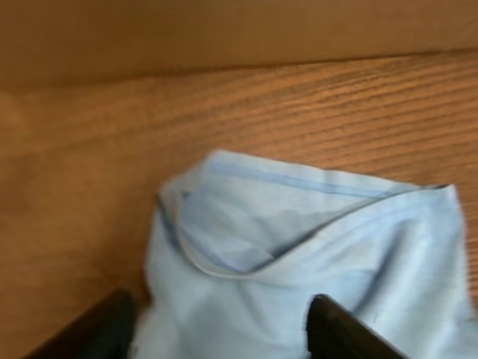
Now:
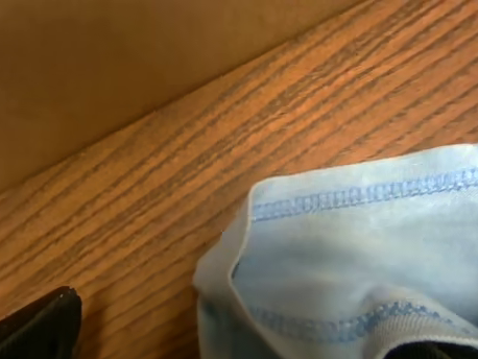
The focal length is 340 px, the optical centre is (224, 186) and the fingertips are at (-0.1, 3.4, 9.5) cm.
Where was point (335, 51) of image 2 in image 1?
[287, 86]
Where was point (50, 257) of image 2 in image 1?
[81, 137]
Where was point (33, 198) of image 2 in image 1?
[78, 99]
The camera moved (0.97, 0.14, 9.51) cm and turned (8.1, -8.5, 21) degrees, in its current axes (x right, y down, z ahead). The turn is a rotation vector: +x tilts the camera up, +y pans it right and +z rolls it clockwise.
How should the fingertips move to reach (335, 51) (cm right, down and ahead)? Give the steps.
Match in image 1: (287, 86)
Lens distortion: small
Without the rotation = (287, 86) rotated by (-8.1, 8.5, -21) degrees = (305, 109)
Disparity in y = 109 - 51 = 58 px
Pixels from centre = 109 - 186 = -77 px
Depth = (focal length · move down - pixels from centre · move ahead) / disparity = (340 · 0.14 - (-77) · 9.51) / 58 = (47.6 - (-732.27)) / 58 = 779.87 / 58 = 13.4 cm
Right of the camera = (x - centre x) · depth / focal length = (335 - 224) · 13.4 / 340 = 4.4 cm
Down from the camera = (y - centre y) · depth / focal length = (51 - 186) · 13.4 / 340 = -5.3 cm
From the fingertips = (right, down, depth) - fingertips = (4.4, -5.3, 13.4) - (-0.1, 3.4, 9.5) = (4.5, -8.7, 3.9) cm
Between the fingers? no
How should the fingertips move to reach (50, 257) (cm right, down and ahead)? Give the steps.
Match in image 1: (81, 137)
Lens distortion: small
Without the rotation = (81, 137) rotated by (-8.1, 8.5, -21) degrees = (137, 228)
Disparity in x = 137 - 50 = 87 px
Pixels from centre = 137 - 224 = -87 px
Depth = (focal length · move right - pixels from centre · move ahead) / disparity = (340 · 0.97 - (-87) · 9.51) / 87 = (329.8 - (-827.37)) / 87 = 1157.17 / 87 = 13.3 cm
Right of the camera = (x - centre x) · depth / focal length = (50 - 224) · 13.3 / 340 = -6.8 cm
Down from the camera = (y - centre y) · depth / focal length = (257 - 186) · 13.3 / 340 = 2.8 cm
From the fingertips = (right, down, depth) - fingertips = (-6.8, 2.8, 13.3) - (-0.1, 3.4, 9.5) = (-6.7, -0.6, 3.8) cm
Between the fingers? no
